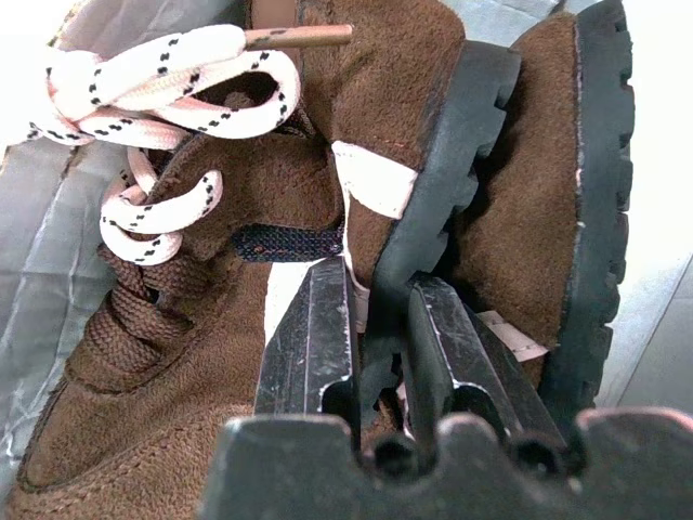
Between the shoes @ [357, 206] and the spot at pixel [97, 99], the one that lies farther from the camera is the shoes @ [357, 206].
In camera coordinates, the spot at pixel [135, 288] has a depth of 11 cm.
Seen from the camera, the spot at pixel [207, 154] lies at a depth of 9 cm.
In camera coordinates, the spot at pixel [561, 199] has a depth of 9 cm.
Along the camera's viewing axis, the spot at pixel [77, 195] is 10 cm out.
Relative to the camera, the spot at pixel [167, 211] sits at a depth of 9 cm.
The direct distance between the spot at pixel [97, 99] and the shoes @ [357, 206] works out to 5 cm.
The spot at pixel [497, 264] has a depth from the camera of 9 cm.
